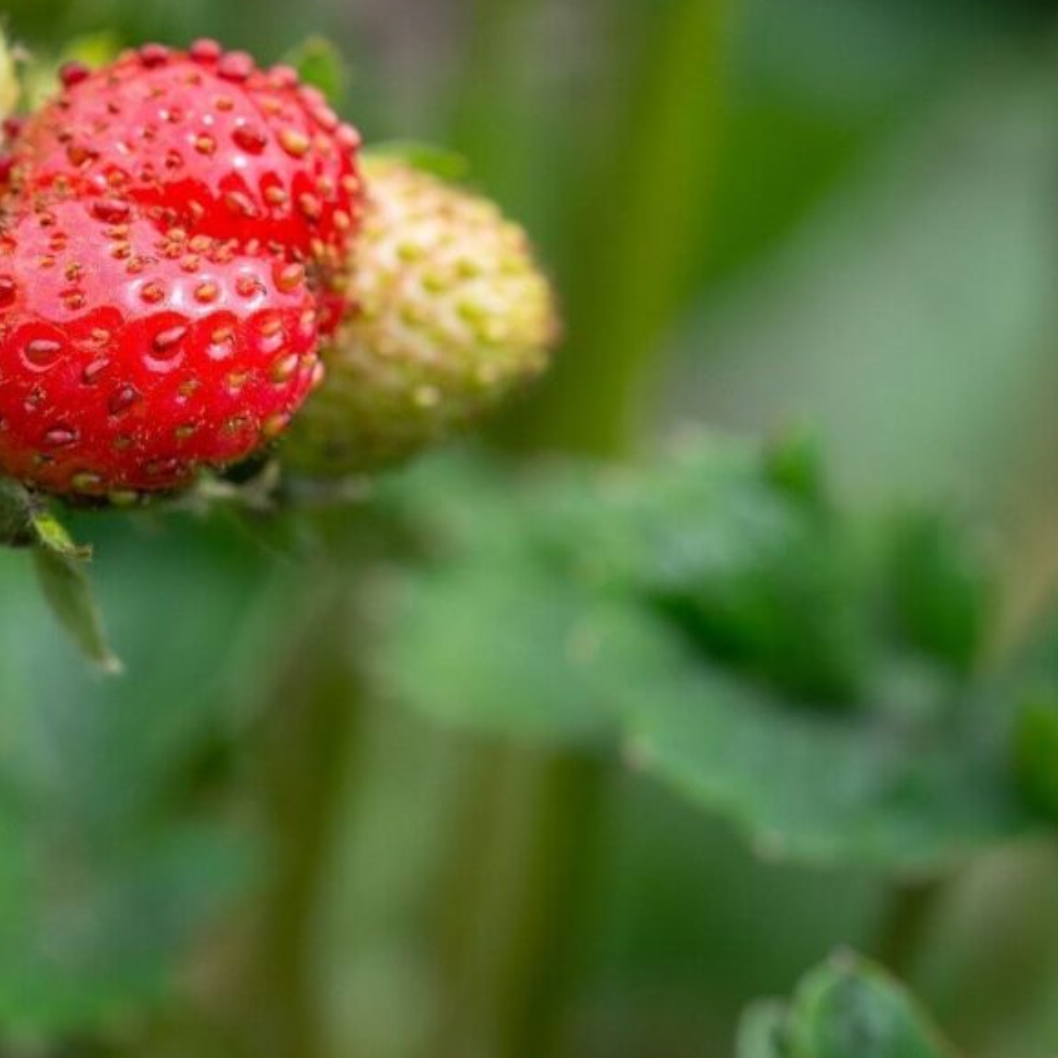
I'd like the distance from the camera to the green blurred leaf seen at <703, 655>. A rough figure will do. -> ~20 centimetres.
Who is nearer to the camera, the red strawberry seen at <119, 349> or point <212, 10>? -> The red strawberry seen at <119, 349>.
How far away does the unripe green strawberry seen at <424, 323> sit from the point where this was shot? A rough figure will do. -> ~17 centimetres.
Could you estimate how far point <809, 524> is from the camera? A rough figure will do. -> ~20 centimetres.
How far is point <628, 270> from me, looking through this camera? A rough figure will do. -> ~27 centimetres.
